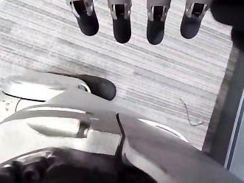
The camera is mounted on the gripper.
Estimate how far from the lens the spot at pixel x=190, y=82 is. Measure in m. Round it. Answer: 0.63 m
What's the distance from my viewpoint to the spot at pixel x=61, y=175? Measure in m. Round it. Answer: 0.09 m
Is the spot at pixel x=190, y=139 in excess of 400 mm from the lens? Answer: yes
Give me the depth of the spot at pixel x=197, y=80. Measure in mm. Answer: 634 mm
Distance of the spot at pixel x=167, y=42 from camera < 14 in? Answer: no
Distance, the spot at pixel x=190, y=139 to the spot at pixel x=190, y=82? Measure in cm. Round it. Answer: 17 cm
